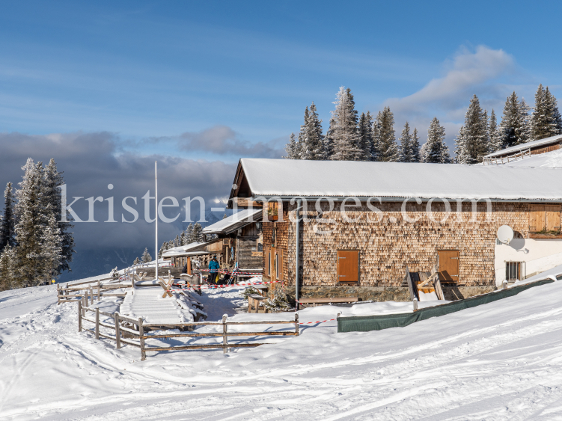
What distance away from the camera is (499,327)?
11782mm

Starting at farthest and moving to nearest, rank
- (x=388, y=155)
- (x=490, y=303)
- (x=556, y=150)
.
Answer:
1. (x=388, y=155)
2. (x=556, y=150)
3. (x=490, y=303)

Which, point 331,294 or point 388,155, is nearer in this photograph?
point 331,294

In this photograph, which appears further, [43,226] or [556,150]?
[556,150]

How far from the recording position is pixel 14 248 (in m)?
41.3

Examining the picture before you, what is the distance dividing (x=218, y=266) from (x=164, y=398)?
912 inches

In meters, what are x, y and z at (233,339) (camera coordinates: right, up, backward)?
(-1.52, -4.11, -14.45)

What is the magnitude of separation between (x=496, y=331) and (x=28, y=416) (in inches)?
425

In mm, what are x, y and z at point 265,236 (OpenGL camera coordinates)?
(-861, -1427, -24756)

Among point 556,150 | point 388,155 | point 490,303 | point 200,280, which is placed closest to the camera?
point 490,303

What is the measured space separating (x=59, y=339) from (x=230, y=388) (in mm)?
7532

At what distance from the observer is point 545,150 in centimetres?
5692

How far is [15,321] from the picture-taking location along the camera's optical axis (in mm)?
18923

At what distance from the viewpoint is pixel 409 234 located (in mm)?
20763

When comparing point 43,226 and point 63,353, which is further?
point 43,226

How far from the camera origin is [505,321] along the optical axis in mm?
12279

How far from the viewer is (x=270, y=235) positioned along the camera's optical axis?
2335 centimetres

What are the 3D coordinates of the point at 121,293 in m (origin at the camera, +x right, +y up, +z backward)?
(-8.59, -4.48, -24.47)

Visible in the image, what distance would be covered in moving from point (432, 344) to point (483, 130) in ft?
222

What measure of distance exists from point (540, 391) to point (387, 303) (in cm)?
1159

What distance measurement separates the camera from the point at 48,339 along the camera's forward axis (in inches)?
564

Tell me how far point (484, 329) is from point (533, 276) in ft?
39.4

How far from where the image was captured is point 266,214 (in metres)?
21.0
